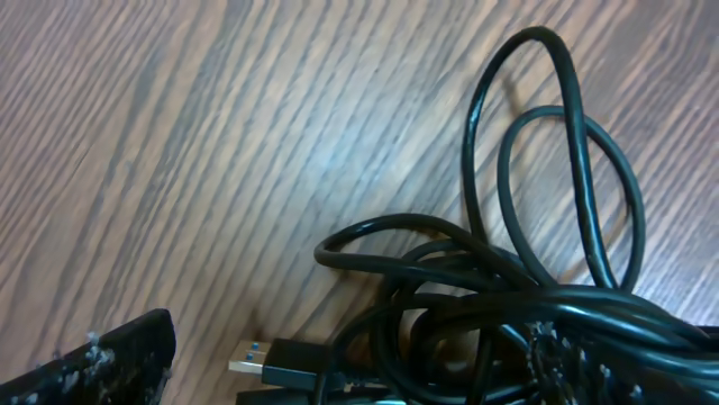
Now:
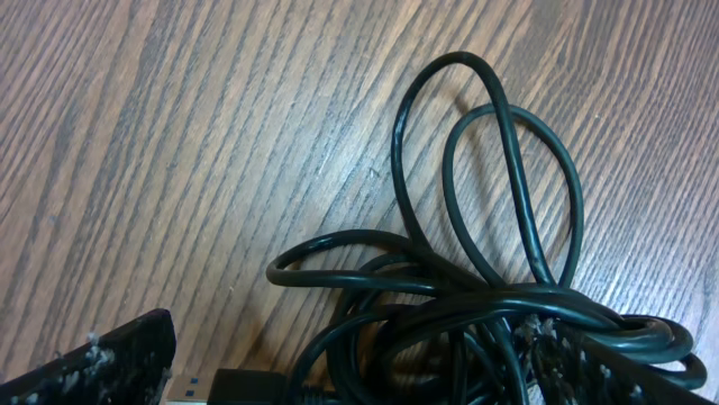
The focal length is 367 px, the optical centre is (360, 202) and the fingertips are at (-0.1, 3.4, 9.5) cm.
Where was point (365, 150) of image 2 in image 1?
[447, 124]
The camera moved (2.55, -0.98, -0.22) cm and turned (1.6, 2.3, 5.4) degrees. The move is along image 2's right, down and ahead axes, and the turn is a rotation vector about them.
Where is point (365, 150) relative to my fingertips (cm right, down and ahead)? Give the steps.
In image 1: (447, 124)
Lens distortion: small
Corrected for the turn = (447, 124) rotated by (-1.6, -2.3, -5.4) degrees = (424, 128)
Shift in x = 424 - 365 = 59 px
Pixels from centre = 424 - 360 = 64 px
Depth = (focal length * move right - pixels from centre * move ahead) / shift = (367 * 2.55 - 64 * (-0.22)) / 59 = (935.85 - (-14.08)) / 59 = 949.93 / 59 = 16.1 cm
Right of the camera = (x - centre x) * depth / focal length = (365 - 360) * 16.1 / 367 = 0.2 cm
Down from the camera = (y - centre y) * depth / focal length = (150 - 202) * 16.1 / 367 = -2.3 cm
Offset = (right, down, depth) - fingertips = (0.2, -2.3, 16.1) - (-0.1, 3.4, 9.5) = (0.3, -5.7, 6.6) cm
If I closed now, would that point be between the fingertips? no
